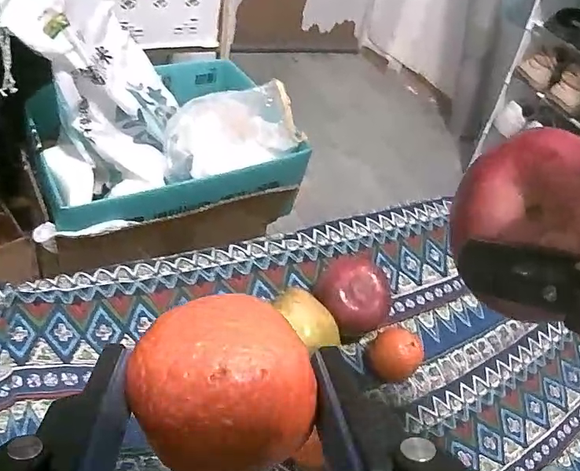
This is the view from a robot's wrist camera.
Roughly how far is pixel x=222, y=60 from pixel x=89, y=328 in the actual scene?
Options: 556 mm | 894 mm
556 mm
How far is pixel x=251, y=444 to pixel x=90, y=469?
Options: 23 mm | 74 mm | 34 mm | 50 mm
34 mm
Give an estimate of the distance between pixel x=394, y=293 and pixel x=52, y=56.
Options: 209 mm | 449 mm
449 mm
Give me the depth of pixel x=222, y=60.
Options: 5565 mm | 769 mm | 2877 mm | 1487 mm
769 mm
